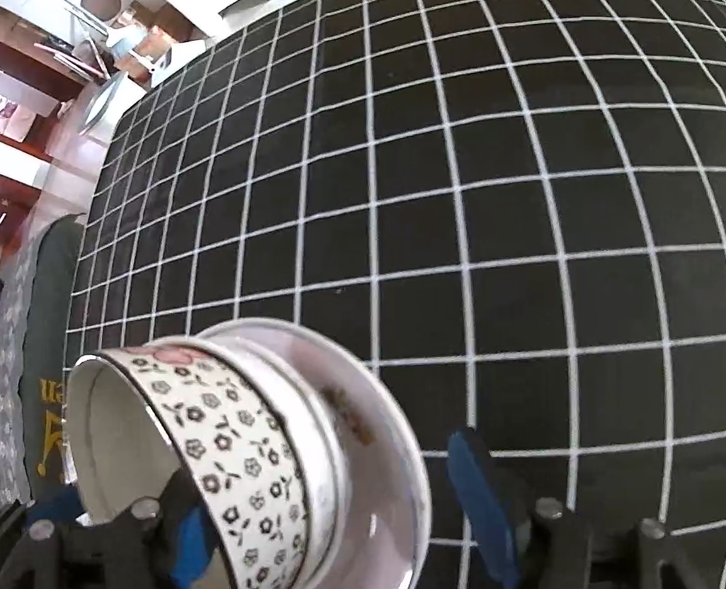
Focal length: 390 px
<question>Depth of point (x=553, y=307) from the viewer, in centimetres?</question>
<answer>19</answer>
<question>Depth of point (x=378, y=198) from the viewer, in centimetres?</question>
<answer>25</answer>
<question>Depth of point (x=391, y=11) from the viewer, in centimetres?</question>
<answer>30</answer>
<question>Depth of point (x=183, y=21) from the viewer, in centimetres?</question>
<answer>142</answer>
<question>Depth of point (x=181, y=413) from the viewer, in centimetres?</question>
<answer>10</answer>
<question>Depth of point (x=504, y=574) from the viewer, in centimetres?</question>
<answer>7</answer>
